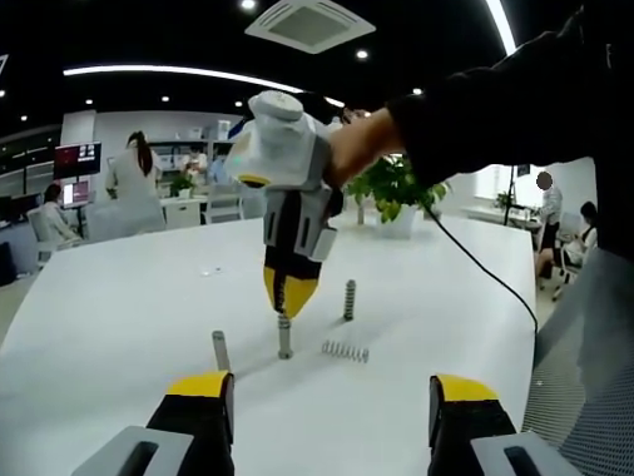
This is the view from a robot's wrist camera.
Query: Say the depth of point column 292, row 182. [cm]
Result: 21.2 cm
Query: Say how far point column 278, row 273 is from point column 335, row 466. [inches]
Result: 7.3 in
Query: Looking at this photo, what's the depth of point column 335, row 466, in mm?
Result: 140 mm
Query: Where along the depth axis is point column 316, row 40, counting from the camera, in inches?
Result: 89.4 in
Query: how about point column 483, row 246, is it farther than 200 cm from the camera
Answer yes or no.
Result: no
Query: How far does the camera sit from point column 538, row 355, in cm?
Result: 25.5 cm
